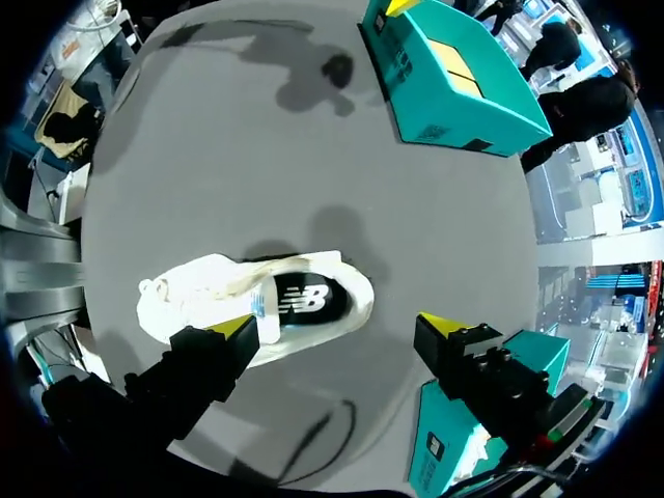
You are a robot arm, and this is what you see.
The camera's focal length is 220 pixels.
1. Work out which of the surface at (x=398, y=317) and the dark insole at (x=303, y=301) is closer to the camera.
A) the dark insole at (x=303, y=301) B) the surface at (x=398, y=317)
A)
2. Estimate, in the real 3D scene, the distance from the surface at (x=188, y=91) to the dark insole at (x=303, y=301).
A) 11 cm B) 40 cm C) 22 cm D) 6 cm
B)
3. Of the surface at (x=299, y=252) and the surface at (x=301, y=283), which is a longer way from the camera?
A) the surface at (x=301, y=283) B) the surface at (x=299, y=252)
B)
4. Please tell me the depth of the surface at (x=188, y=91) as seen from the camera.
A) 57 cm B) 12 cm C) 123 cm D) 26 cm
D)
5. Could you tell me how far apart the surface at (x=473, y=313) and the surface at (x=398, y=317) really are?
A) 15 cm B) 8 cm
A)
